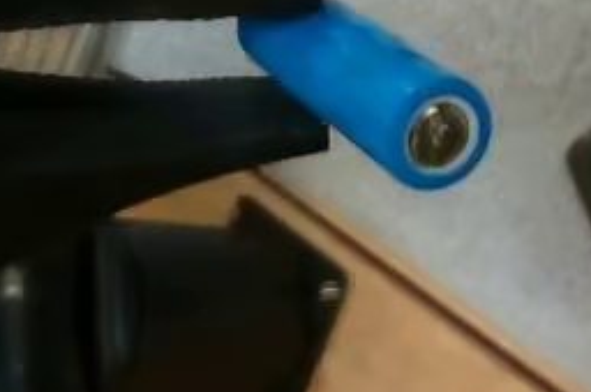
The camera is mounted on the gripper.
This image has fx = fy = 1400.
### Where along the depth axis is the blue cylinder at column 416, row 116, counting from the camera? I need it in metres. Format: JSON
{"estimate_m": 0.206}

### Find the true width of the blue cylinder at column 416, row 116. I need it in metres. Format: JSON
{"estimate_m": 0.017}

